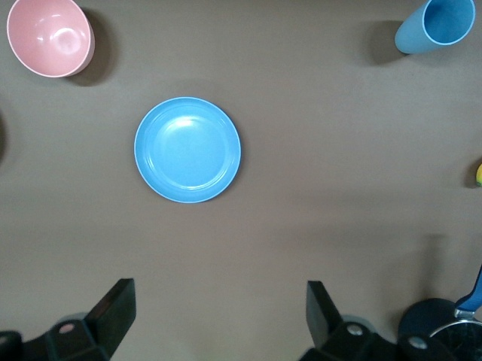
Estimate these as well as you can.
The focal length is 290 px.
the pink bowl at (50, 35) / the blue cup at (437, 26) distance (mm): 686
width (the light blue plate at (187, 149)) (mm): 201
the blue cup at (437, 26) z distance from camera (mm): 503
